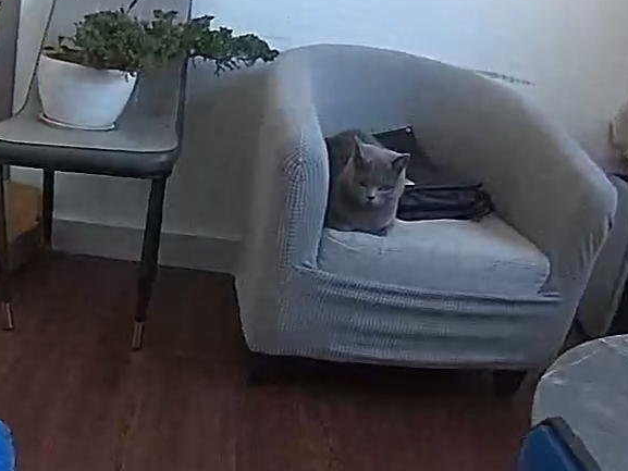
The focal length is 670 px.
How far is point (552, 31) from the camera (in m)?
1.687
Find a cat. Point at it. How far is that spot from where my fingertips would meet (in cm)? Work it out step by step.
Where the fingertips would meet: pixel (259, 408), depth ~ 13.1 cm
Cat: pixel (366, 174), depth ~ 116.3 cm
Forward = object depth - fingertip depth = 116.3 - 13.1 = 103.2 cm
Right of the fingertips ~ 18.6 cm
Down from the fingertips ~ -14.0 cm
Distance = sqrt(forward**2 + right**2 + down**2) = sqrt(103.2**2 + 18.6**2 + (-14.0)**2) = 105.8 cm
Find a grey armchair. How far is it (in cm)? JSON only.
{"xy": [427, 292], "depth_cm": 121.7}
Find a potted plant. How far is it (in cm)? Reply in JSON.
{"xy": [88, 75], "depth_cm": 132.8}
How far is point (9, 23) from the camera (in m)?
1.656
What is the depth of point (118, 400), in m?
1.235
